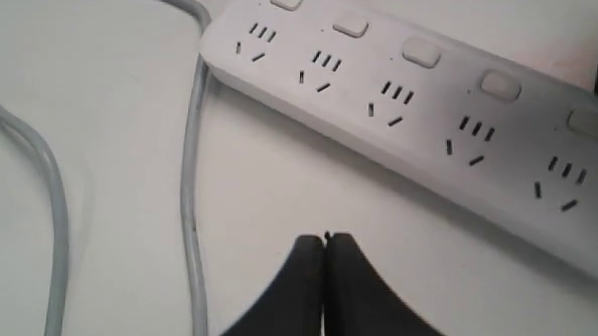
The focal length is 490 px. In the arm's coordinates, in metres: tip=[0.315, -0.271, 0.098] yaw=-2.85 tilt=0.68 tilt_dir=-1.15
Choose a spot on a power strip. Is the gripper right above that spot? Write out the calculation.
Power strip: at (538, 155)
Going straight down, the gripper lands at: (351, 305)
Error right in the image ≈ 0.084 m
Error up in the image ≈ 0.063 m
Image right, in the arm's axes = (cos(yaw), sin(yaw)) = (cos(-2.85), sin(-2.85)) = (-0.958, -0.287)
Image up, in the arm's axes = (-sin(yaw), cos(yaw)) = (0.287, -0.958)
Move = error right × image right + error up × image up = 0.084 × (-0.958, -0.287) + 0.063 × (0.287, -0.958) = (-0.062, -0.084) m
New position = tip + move = (0.315, -0.271) + (-0.062, -0.084) = (0.253, -0.355) m
Length of the move = √((-0.062)² + (-0.084)²) = 0.104 m
Lined up (within 0.02 m)? 0.104 ≥ 0.02, so no
